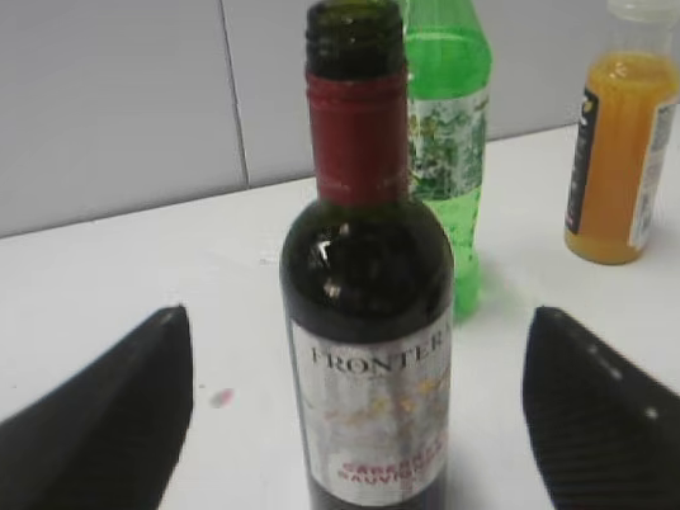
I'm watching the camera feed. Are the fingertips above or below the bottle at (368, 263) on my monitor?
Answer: The fingertips appear below the bottle at (368, 263) in the camera image.
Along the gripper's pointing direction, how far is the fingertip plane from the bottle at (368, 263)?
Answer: 0.064 m more.
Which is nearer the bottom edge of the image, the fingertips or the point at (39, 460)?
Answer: The point at (39, 460) is closer to the bottom edge than the fingertips.
